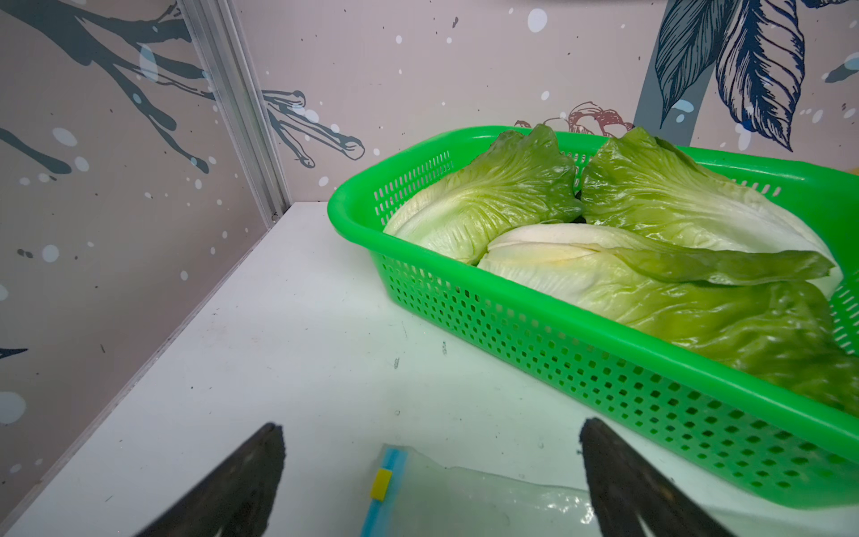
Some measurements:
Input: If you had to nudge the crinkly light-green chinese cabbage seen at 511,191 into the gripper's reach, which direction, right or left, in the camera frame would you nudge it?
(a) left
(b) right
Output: (a)
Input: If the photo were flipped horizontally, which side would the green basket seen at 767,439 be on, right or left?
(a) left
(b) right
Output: (a)
